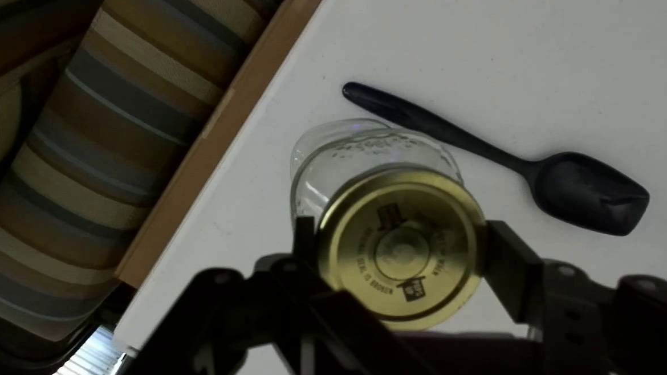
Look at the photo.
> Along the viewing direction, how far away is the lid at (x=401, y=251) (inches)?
About 6 inches.
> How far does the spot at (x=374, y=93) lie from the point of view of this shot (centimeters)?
Maybe 31 centimeters.
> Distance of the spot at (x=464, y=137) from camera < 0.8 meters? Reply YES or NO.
YES
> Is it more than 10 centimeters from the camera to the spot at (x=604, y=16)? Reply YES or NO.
YES
